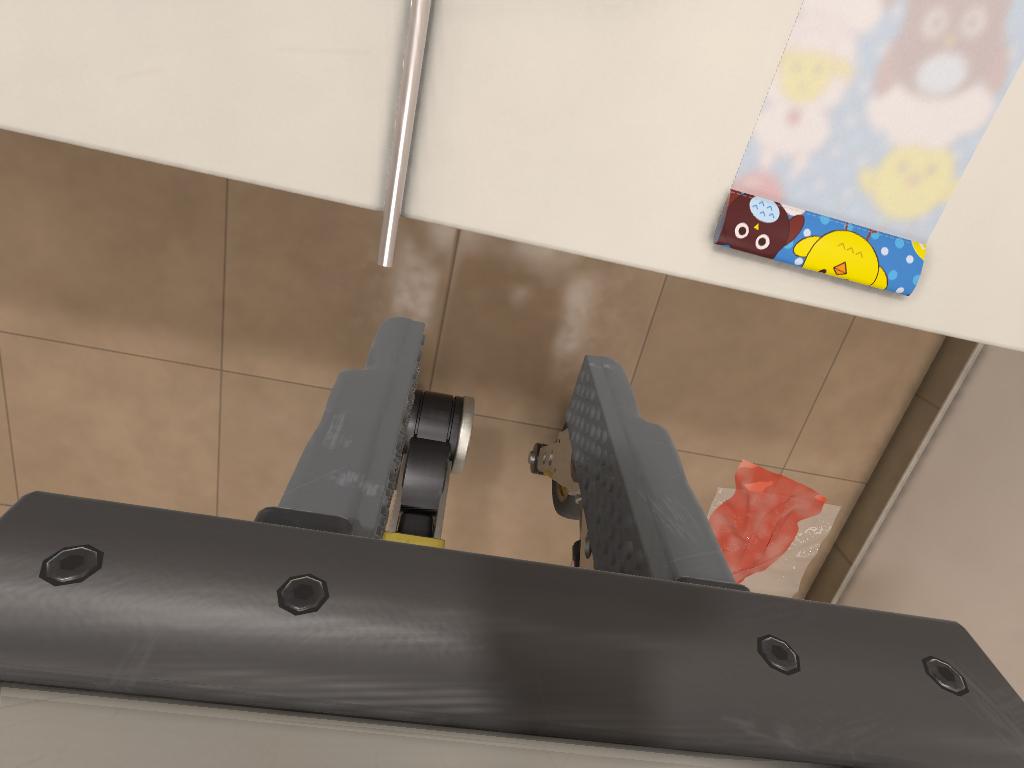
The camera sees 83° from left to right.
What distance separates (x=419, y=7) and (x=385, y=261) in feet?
0.414

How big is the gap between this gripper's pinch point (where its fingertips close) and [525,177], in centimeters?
20.8

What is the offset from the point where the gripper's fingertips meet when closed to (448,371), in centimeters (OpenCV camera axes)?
(-12.4, -2.2, 101.6)

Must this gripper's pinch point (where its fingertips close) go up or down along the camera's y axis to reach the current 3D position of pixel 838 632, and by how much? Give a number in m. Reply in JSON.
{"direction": "down", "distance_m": 0.033}

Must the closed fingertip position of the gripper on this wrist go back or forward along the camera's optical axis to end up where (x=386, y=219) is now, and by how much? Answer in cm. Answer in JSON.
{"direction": "forward", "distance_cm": 17.1}

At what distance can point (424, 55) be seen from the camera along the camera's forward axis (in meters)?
0.300

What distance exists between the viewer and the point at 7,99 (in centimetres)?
29.8

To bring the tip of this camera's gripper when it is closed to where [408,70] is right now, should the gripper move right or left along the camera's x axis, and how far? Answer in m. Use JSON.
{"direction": "left", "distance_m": 0.049}

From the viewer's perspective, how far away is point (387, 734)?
0.154 feet

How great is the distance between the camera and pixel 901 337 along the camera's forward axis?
1.192 metres

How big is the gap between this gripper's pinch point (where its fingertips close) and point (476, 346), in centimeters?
100.2

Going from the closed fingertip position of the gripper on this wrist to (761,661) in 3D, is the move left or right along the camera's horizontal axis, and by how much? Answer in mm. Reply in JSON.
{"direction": "right", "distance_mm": 30}

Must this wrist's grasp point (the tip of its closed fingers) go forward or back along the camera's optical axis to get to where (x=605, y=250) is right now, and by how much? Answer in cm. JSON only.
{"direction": "forward", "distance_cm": 19.3}

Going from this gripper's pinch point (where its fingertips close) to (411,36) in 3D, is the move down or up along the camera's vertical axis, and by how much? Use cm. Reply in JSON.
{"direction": "up", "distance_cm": 16.9}

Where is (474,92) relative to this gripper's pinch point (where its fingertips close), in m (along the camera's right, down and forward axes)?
(-0.016, -0.151, 0.156)

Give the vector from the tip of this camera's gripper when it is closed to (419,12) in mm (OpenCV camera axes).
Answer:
(-42, -178, 132)

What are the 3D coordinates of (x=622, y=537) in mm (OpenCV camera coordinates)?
(19, 27, 101)

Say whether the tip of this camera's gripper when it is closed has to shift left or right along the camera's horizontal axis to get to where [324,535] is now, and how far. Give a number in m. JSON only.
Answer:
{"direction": "left", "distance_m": 0.017}
